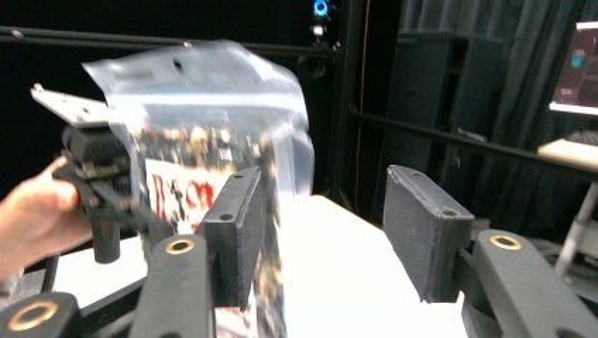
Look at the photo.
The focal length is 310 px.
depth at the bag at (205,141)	19.4cm
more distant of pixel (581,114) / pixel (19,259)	pixel (581,114)
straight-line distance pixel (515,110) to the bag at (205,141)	215.4cm
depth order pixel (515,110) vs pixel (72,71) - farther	pixel (515,110)
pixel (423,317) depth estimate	43.4cm
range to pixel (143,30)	106.8cm
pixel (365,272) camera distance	51.9cm
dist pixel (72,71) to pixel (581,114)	192.5cm
